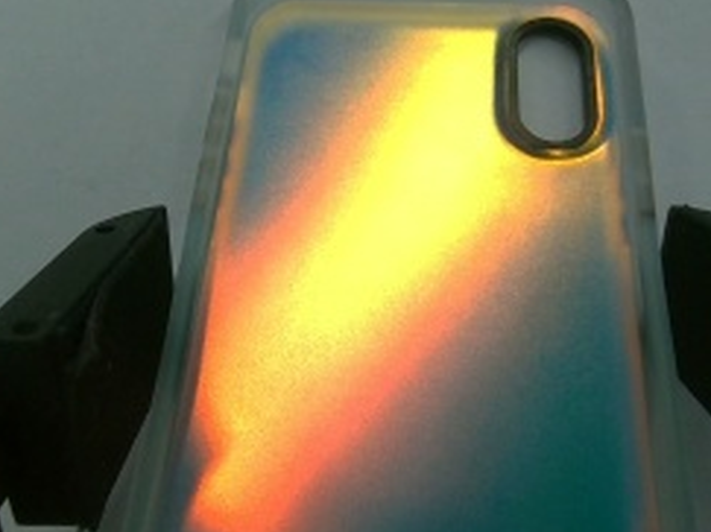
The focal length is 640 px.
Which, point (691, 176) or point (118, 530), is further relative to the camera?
point (691, 176)

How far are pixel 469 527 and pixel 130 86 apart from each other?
0.099 m

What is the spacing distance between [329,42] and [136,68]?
46 mm

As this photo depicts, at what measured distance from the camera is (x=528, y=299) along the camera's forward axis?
8.7 centimetres

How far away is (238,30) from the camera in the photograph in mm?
113

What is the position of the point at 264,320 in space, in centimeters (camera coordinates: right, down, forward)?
(-1.3, 0.7, 8.9)

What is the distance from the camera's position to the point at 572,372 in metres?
0.083

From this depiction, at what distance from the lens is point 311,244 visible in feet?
0.308

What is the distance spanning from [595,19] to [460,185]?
0.126 ft

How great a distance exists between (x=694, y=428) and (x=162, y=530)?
69mm

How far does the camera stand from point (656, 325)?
86 mm

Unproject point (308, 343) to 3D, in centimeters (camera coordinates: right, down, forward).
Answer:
(-0.6, 1.1, 8.8)

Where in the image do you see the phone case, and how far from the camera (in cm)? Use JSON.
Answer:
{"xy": [416, 311], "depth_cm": 8.7}

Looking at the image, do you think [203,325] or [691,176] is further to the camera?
[691,176]

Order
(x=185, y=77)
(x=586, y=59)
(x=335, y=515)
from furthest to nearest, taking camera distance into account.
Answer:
(x=185, y=77) > (x=586, y=59) > (x=335, y=515)

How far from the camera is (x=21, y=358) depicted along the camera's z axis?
0.061 m

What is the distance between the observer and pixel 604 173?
0.092 m

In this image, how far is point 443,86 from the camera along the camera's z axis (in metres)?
0.098
